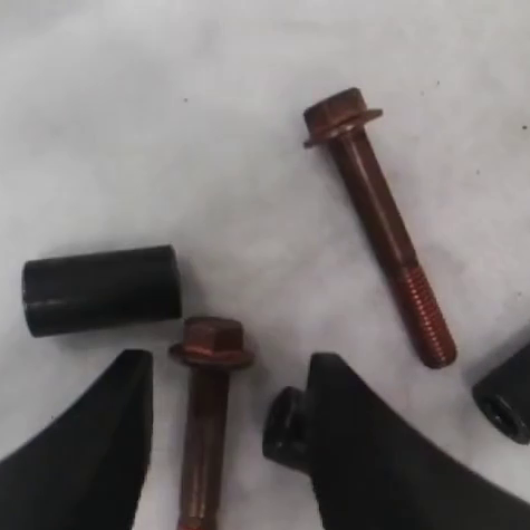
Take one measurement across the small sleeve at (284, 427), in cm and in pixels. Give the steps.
True span ~ 1.8 cm
Edges: (283, 390), (285, 465)
Apparent span = sqrt((285 - 283)**2 + (465 - 390)**2) = 75 px
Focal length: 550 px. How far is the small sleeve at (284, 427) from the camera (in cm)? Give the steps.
Distance = focal length * true span / apparent span = 550 * 1.8 / 75 = 13.2 cm
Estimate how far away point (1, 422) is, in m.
0.136
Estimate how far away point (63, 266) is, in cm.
12.5
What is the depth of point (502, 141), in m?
0.155
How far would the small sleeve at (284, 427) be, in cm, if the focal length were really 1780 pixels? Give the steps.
Distance = focal length * true span / apparent span = 1780 * 1.8 / 75 = 42.7 cm
